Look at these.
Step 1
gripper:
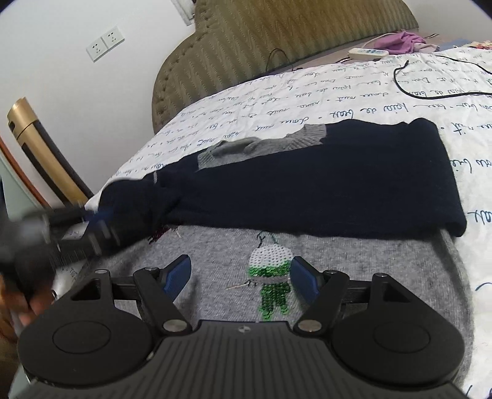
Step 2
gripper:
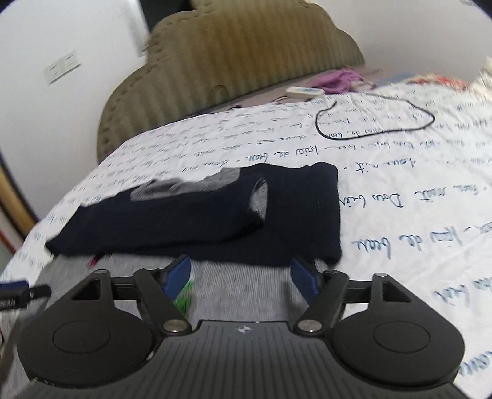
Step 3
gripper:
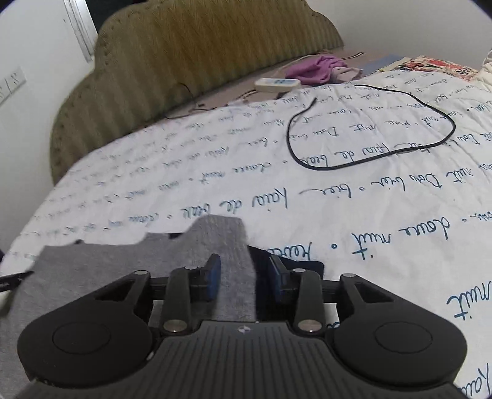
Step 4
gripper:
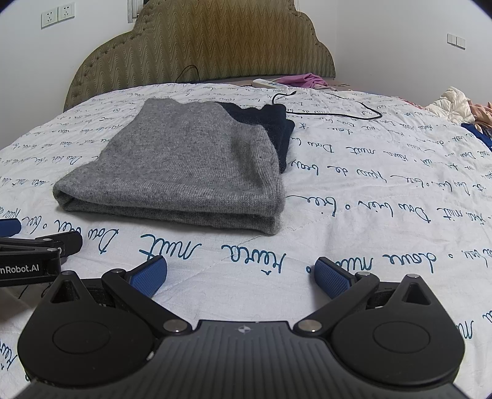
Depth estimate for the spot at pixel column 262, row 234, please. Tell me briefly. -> Roughly 162 millimetres from the viewpoint.
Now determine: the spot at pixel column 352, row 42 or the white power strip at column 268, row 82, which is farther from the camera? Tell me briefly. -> The spot at pixel column 352, row 42 sits farther back.
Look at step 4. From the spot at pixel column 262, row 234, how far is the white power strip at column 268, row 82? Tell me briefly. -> That's roughly 972 millimetres.
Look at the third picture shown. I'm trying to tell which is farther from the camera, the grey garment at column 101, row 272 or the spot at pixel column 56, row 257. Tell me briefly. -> It's the spot at pixel column 56, row 257.
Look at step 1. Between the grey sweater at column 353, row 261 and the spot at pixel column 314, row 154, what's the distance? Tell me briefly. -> Roughly 127 millimetres in a straight line.
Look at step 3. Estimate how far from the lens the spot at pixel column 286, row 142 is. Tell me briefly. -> It's 309 millimetres away.
